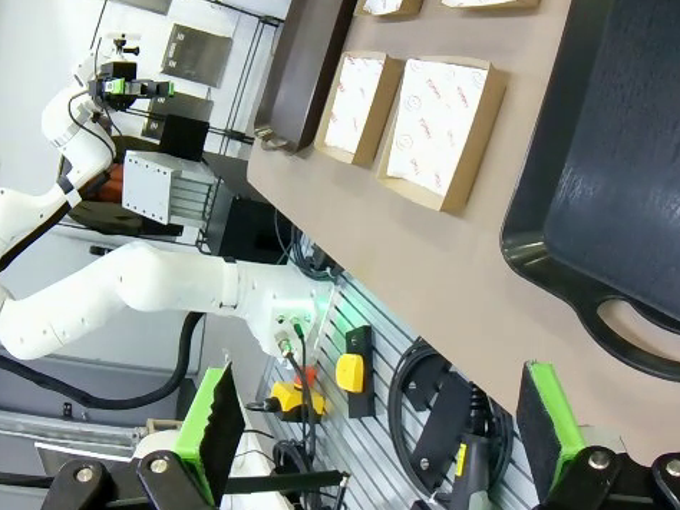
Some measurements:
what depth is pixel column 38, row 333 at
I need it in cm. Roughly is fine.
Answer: around 80 cm
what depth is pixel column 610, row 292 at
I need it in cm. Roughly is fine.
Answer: around 32 cm
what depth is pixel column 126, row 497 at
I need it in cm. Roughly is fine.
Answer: around 9 cm
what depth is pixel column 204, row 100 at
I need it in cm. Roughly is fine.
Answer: around 402 cm
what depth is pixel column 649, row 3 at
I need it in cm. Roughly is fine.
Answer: around 30 cm
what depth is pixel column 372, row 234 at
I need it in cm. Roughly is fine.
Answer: around 62 cm
